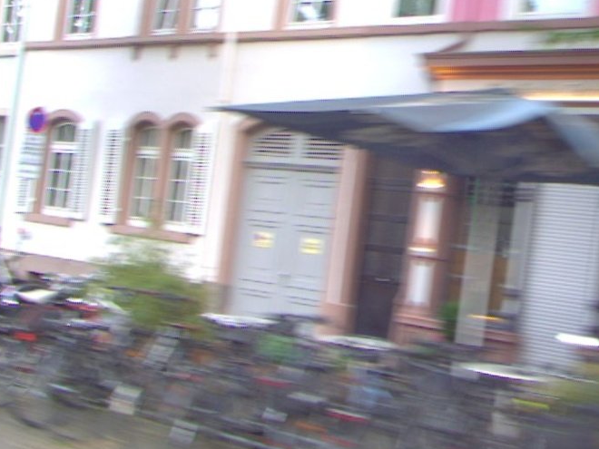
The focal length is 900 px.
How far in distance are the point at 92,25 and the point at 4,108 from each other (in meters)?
3.08

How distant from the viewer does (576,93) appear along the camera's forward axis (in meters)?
10.8

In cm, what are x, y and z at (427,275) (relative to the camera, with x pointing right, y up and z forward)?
(174, -66, 1216)

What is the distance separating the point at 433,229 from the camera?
480 inches

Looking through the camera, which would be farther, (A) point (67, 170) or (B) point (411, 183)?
(A) point (67, 170)

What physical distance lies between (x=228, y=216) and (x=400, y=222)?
11.3 ft

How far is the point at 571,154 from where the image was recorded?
24.3 feet

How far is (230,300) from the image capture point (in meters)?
15.3

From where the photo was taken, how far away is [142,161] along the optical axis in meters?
17.3

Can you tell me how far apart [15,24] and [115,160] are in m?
4.96

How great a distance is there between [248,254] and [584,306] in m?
6.28

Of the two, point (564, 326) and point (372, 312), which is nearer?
point (564, 326)

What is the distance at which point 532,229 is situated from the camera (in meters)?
11.3

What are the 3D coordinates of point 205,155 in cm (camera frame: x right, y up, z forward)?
(-146, 108, 1563)

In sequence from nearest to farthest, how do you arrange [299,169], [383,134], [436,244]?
[383,134]
[436,244]
[299,169]

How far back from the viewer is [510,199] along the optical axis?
13.8 meters

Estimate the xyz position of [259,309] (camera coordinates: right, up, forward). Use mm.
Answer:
(-600, -1327, 14873)

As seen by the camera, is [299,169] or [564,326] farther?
[299,169]

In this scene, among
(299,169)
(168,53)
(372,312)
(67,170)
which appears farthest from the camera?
(67,170)

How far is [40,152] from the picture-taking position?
1538 centimetres

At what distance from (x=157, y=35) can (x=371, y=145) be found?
33.8 ft

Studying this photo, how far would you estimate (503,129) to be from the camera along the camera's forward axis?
5.57 meters

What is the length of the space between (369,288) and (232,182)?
3.29 meters
